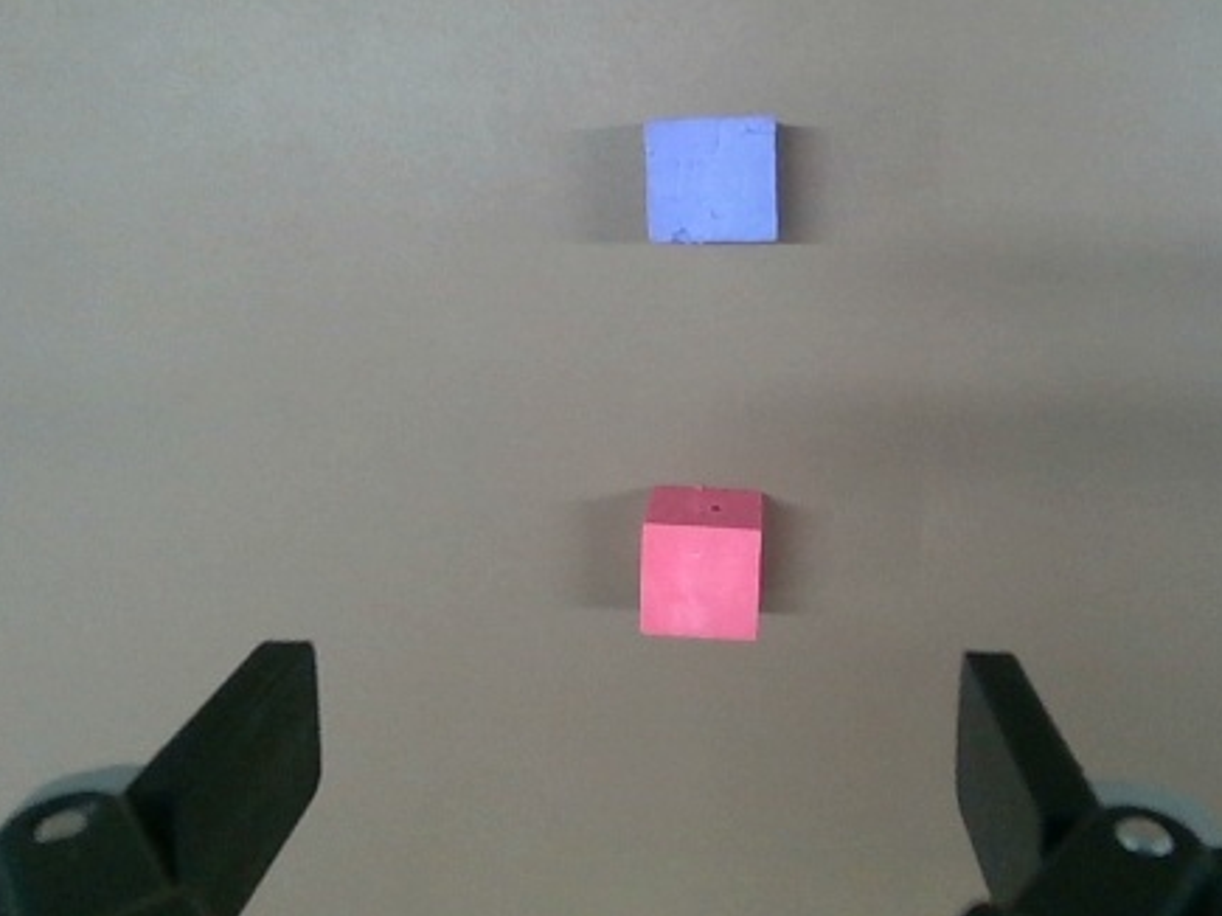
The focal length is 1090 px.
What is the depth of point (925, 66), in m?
0.564
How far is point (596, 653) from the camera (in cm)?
61.8
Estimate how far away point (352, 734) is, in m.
0.632
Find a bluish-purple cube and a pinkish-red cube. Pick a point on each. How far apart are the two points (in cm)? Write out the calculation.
Bluish-purple cube: at (712, 181), depth ≈ 51.8 cm
Pinkish-red cube: at (700, 563), depth ≈ 54.8 cm
Difference in the image plane ≈ 18.9 cm
Depth difference = 54.8 − 51.8 = 3.0 cm
Distance = √(difference in the image plane² + depth difference²) = √(18.9² + 3.0²) = 19.1 cm
